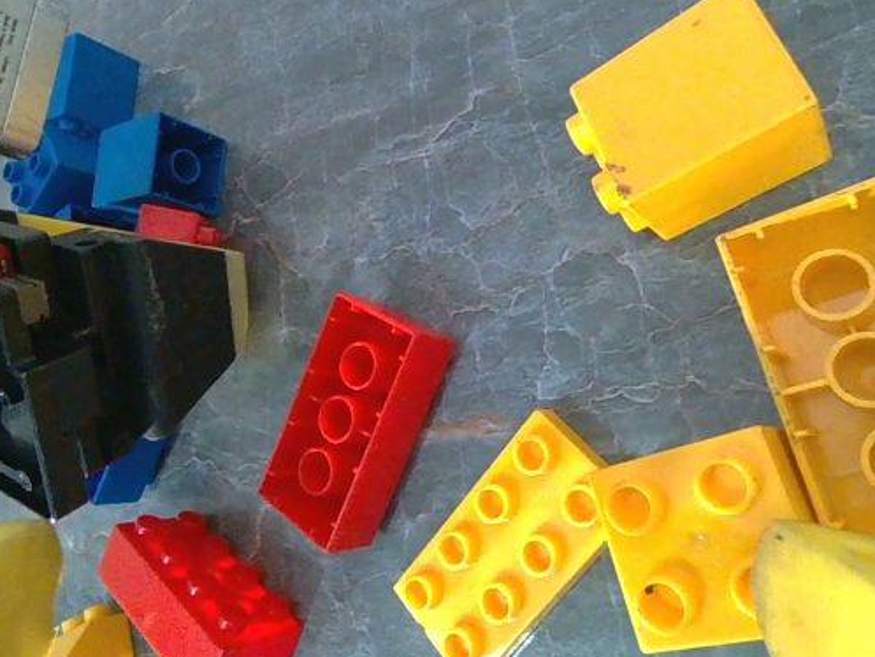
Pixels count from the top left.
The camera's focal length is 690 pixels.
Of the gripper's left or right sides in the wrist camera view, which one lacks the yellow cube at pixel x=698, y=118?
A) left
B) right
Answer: A)
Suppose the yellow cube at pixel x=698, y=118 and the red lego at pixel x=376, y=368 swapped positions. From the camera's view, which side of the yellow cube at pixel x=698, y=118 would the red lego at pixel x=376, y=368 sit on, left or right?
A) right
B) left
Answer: A)
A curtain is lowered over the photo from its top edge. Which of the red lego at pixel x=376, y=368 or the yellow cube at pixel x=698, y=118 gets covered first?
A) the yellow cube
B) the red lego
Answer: A)
